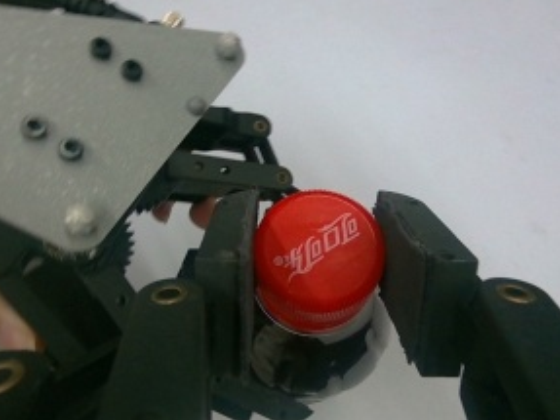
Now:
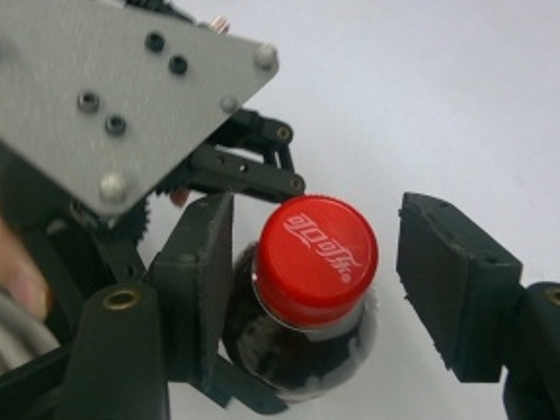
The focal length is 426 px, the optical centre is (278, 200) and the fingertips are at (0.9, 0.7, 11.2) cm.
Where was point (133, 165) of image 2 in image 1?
[99, 191]
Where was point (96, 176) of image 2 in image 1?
[58, 211]
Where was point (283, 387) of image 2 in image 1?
[306, 391]
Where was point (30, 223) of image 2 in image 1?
[2, 268]
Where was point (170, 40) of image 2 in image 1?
[118, 43]
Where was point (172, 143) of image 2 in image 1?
[140, 159]
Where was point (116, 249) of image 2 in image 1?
[102, 279]
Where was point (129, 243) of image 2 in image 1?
[116, 270]
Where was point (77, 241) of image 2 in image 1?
[57, 278]
